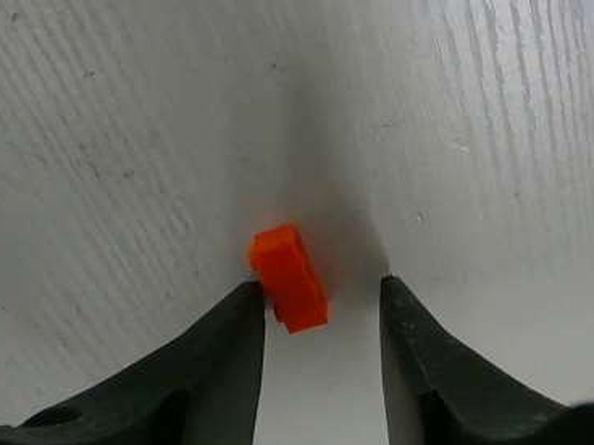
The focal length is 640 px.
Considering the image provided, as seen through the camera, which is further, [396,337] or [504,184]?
[504,184]

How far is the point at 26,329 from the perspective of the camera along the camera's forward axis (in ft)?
0.52

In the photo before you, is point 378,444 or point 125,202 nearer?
point 125,202

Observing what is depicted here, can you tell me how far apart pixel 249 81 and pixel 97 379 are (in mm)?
89

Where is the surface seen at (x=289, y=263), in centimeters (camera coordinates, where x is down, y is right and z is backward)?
(0.9, -0.1, -14.2)

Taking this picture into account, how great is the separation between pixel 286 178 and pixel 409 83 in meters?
0.03

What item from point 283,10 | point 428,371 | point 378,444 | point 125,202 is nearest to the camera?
point 428,371

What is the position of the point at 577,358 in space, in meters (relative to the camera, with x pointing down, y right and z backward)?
(0.036, 0.074, -0.164)

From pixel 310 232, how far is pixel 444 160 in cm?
3.4

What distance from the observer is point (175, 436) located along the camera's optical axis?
0.07 m

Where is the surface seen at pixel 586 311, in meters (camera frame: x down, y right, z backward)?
(0.023, 0.073, -0.157)

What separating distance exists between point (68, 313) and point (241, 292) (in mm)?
49

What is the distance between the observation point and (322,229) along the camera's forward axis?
0.476 ft

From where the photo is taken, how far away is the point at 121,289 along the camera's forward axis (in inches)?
6.03

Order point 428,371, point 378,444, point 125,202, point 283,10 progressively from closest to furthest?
1. point 428,371
2. point 283,10
3. point 125,202
4. point 378,444

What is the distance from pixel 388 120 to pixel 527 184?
3.6 centimetres

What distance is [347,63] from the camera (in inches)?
4.99

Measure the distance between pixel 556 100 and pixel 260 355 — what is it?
0.08 meters

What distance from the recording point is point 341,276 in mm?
151

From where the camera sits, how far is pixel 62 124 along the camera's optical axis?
13.3 cm

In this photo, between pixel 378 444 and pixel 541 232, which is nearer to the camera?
pixel 541 232

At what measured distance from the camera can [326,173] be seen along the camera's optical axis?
0.14 m

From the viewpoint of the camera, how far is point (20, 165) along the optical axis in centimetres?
13.8
